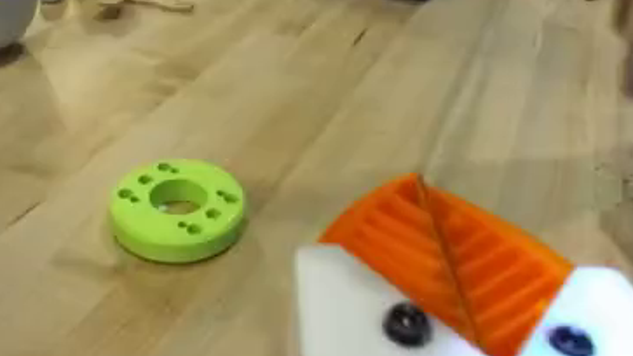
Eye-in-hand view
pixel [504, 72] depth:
0.65 m.
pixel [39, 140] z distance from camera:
0.48 m.
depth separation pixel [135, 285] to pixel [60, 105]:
0.15 m.
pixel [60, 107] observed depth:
0.52 m.
